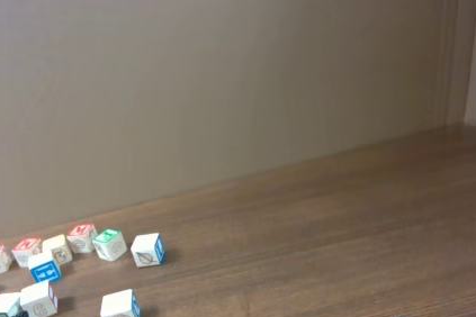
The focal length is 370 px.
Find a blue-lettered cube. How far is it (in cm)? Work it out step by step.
Location: (147, 246)
Edges: (132, 252), (163, 248)
Size in pixels = √((163 - 132)² + (252 - 248)²) = 31 px
Physical size ≈ 3.8 cm
Distance from the camera = focal length · physical size / size in pixels = 370 · 3.8 / 31 = 45.4 cm
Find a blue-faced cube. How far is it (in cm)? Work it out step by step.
Location: (45, 270)
Edges: (38, 254), (50, 281)
Size in pixels = √((50 - 38)² + (281 - 254)²) = 30 px
Physical size ≈ 3.8 cm
Distance from the camera = focal length · physical size / size in pixels = 370 · 3.8 / 30 = 46.9 cm
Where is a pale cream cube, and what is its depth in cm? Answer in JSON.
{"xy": [39, 304], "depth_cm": 39.7}
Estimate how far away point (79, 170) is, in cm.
59.5
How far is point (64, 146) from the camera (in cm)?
57.5
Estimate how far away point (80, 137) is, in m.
0.573
